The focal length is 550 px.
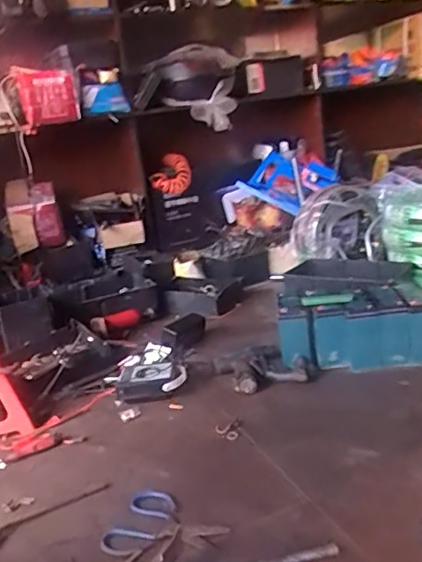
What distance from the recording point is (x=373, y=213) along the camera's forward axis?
6.787 feet

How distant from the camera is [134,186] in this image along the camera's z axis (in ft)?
8.833

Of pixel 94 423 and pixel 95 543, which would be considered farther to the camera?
pixel 94 423

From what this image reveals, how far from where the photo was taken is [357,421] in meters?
1.166

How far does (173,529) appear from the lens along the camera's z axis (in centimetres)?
95.6

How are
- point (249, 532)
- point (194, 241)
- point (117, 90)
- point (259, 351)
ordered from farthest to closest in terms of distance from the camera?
point (194, 241) → point (117, 90) → point (259, 351) → point (249, 532)

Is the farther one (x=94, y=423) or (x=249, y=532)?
(x=94, y=423)

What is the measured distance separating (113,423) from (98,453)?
0.118 metres

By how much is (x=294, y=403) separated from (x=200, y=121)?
71.67 inches

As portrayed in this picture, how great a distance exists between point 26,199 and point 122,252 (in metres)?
0.479

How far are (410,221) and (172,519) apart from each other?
121.8cm

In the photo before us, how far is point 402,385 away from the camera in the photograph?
1288 mm

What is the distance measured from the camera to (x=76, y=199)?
262.6 cm

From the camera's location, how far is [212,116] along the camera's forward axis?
269.8 cm

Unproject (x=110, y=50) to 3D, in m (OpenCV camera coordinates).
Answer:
(-0.461, -1.057, 2.456)

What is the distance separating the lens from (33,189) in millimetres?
2402

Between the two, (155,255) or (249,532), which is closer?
(249,532)

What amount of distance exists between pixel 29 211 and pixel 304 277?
122.6cm

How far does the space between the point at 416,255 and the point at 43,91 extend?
5.249 feet

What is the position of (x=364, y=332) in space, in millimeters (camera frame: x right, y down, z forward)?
(392, 131, 1401)

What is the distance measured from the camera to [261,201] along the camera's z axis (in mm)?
2657

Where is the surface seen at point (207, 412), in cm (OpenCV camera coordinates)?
(-0.8, 31.2, 131.2)

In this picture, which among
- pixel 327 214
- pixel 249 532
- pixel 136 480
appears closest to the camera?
pixel 249 532
